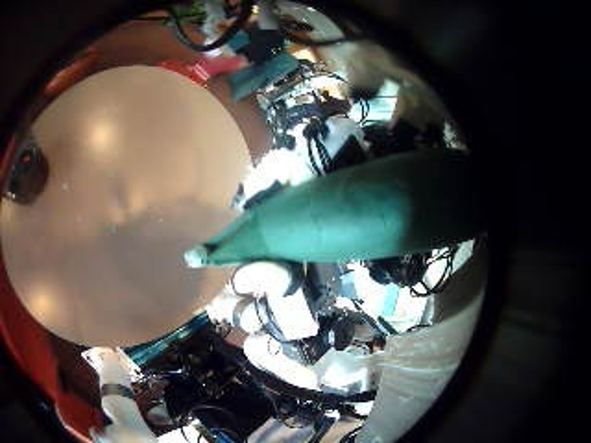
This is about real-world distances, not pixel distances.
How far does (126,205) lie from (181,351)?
482 mm

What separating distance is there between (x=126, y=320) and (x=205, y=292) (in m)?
0.231

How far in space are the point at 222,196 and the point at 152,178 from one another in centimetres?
21.8

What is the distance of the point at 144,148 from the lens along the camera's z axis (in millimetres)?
254

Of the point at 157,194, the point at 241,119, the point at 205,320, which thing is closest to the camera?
the point at 157,194

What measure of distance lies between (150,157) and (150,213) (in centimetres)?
14.5

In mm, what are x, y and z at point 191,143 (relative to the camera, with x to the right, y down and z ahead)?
(-149, -308, 339)

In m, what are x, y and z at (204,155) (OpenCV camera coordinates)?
(-0.114, -0.279, 0.374)

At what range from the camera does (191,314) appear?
0.363 m

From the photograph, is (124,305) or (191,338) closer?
(124,305)

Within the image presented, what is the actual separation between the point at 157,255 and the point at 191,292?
13.8 centimetres

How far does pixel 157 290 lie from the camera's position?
0.989ft

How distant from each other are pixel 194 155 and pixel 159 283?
1.211 feet

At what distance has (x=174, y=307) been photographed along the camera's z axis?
1.083 feet

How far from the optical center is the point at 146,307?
280mm

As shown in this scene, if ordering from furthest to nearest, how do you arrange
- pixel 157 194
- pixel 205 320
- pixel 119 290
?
pixel 205 320
pixel 157 194
pixel 119 290

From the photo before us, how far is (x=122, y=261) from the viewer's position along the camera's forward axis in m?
0.246

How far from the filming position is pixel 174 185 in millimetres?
322

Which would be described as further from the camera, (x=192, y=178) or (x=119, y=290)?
(x=192, y=178)

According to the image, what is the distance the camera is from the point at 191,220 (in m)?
0.361

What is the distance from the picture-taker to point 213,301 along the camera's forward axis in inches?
18.98

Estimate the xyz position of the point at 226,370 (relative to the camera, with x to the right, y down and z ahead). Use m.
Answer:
(-0.049, 0.418, 0.360)

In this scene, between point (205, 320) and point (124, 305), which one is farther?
point (205, 320)
